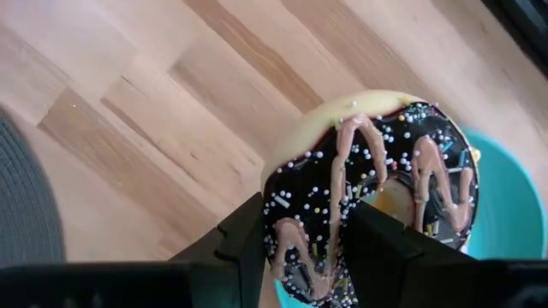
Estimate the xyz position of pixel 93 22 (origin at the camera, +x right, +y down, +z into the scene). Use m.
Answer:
(-0.123, -0.087, 0.182)

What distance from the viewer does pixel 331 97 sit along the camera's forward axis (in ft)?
0.65

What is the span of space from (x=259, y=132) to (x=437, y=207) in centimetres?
13.3

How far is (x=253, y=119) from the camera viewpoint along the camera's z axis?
0.653 feet

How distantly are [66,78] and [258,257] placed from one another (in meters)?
0.19

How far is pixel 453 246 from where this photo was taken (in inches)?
3.73

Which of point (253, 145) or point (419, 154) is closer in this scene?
point (419, 154)

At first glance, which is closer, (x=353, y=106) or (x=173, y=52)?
(x=353, y=106)

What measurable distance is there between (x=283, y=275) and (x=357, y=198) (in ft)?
0.11

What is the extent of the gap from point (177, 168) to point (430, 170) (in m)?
0.17

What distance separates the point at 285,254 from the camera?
0.09m

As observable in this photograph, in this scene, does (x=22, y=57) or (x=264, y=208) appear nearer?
(x=264, y=208)

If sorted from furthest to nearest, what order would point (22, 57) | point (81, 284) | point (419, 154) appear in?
point (22, 57) > point (419, 154) > point (81, 284)

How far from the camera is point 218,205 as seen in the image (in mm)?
210

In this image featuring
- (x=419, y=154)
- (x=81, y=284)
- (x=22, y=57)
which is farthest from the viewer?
(x=22, y=57)

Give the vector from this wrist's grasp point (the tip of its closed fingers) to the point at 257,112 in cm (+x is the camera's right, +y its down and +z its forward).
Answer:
(-2.6, -4.9, 8.9)

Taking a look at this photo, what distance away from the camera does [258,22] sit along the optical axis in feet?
0.61

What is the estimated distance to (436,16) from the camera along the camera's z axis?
0.625ft

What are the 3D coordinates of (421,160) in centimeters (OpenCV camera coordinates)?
(4.4, 0.2, 8.6)

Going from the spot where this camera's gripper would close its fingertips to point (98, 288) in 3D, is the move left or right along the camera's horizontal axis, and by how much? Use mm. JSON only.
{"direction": "left", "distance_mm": 34}

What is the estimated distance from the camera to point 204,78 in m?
0.19

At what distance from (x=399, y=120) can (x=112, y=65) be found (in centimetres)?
18.8

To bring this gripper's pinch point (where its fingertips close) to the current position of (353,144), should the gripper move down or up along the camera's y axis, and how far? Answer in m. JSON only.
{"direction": "up", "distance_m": 0.022}

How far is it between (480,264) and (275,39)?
0.18 m

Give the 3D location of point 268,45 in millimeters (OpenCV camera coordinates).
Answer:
(-7, -75, 190)

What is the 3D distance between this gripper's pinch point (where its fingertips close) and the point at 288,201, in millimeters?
26

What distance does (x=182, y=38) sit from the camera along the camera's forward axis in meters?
0.19
